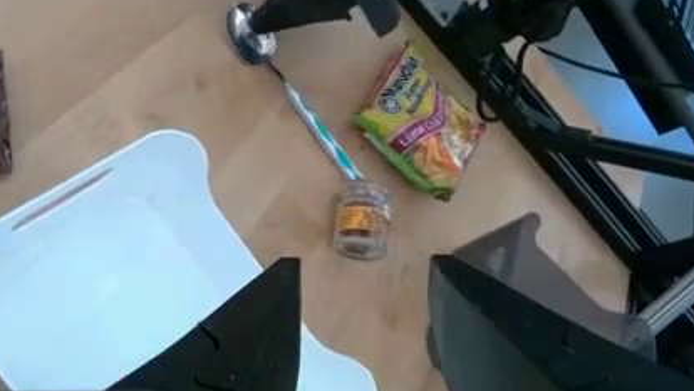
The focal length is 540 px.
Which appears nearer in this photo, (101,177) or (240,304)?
(240,304)

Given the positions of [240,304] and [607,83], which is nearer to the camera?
[240,304]

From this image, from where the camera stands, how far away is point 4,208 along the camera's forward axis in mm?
289

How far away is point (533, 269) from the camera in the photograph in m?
0.508

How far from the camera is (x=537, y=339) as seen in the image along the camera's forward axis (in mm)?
72

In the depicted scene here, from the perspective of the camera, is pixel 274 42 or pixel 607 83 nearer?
pixel 274 42

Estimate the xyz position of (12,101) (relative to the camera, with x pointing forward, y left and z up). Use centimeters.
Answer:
(30.8, 20.0, 5.6)

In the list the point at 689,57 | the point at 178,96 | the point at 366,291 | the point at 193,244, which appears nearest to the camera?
the point at 193,244

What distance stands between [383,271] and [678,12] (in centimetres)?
67.5

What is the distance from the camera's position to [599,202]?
0.679 m

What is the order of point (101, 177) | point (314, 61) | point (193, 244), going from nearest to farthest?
point (101, 177)
point (193, 244)
point (314, 61)

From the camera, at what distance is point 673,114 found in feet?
2.767

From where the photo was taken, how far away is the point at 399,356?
43.2 centimetres

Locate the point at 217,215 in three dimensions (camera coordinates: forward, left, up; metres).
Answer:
(0.301, 0.073, -0.011)

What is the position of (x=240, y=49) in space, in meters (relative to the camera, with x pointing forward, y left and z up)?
(0.423, 0.085, 0.116)

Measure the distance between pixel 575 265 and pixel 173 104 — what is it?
1.577ft

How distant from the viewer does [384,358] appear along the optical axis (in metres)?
0.422

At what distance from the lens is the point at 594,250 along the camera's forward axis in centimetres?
66.9

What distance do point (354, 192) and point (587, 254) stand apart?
1.210 feet

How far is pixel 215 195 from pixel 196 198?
7.6cm

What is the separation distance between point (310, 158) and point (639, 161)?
377 mm

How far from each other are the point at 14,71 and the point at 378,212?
10.25 inches

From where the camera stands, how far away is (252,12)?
42.6 centimetres
